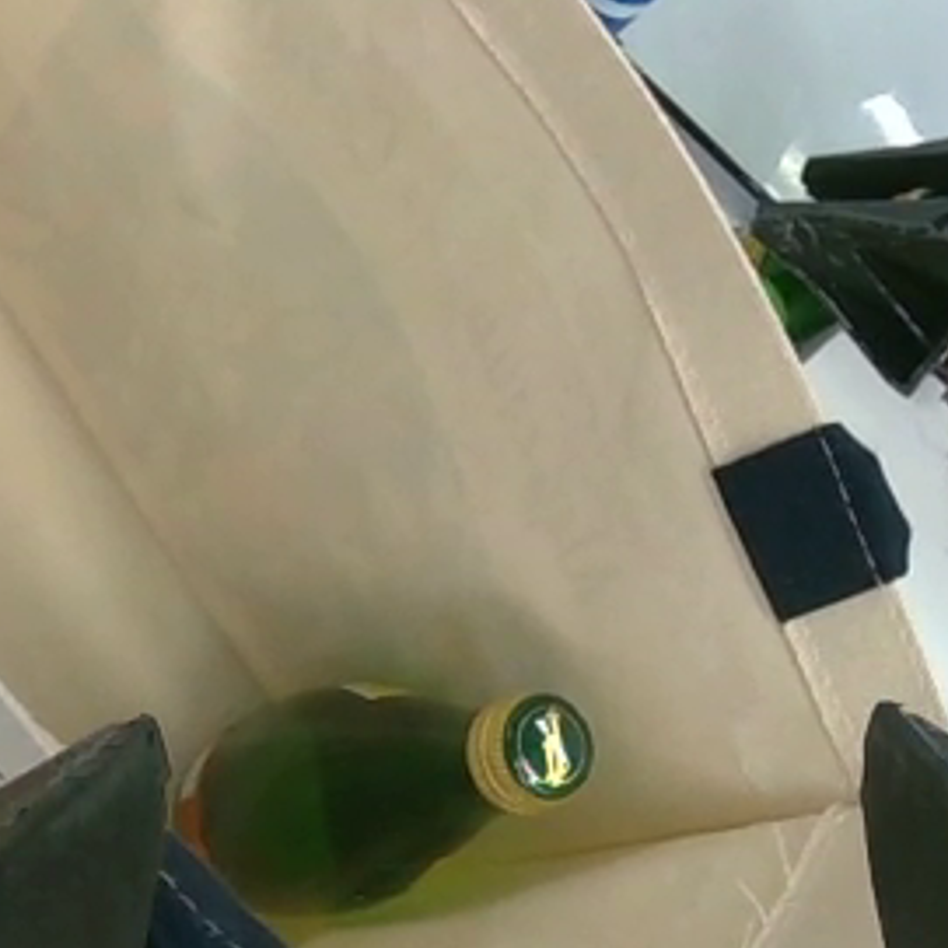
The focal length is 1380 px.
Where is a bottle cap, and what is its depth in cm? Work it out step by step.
Position in the image: (529, 750)
Edge pixels: (470, 753), (592, 753)
Apparent size = 592 - 470 = 122 px
Physical size ~ 2.9 cm
Distance = focal length * physical size / apparent size = 1380 * 2.9 / 122 = 32.8 cm
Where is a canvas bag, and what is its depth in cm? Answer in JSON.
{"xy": [250, 313], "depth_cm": 39.1}
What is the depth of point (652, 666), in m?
0.336
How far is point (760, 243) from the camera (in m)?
0.471
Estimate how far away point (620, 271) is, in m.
0.308
